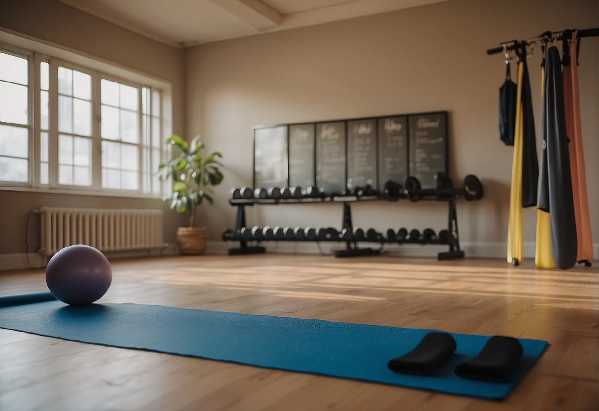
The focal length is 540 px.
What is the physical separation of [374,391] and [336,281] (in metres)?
2.44

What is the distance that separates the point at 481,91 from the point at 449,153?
749 millimetres

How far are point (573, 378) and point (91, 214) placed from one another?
17.7 ft

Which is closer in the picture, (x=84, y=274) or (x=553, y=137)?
(x=84, y=274)

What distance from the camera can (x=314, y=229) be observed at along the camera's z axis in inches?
243

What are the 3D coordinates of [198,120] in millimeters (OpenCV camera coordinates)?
(-1423, -1197, 7531)

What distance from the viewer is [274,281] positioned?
12.7 ft

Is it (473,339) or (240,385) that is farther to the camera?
(473,339)

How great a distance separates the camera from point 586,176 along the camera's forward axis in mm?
5309

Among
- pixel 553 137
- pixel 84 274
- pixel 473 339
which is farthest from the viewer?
pixel 553 137

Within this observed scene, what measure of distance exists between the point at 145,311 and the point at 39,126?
3872mm

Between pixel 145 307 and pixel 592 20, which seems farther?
pixel 592 20

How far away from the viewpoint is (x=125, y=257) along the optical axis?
6480 mm

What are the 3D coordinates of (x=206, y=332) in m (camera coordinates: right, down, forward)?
(-0.36, 0.49, 2.09)

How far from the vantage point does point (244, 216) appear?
22.6 ft

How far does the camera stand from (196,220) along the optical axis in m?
7.59

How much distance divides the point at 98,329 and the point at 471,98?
488cm

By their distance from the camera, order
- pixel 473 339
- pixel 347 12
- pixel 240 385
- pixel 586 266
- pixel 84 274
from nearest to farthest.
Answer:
pixel 240 385 → pixel 473 339 → pixel 84 274 → pixel 586 266 → pixel 347 12

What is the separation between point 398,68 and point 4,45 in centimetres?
419

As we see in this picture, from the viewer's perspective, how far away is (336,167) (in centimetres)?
655

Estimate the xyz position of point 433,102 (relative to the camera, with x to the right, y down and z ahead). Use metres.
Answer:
(1.51, -1.16, 6.05)

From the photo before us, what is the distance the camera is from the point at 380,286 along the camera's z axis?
3.54 metres

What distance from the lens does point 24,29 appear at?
533 centimetres
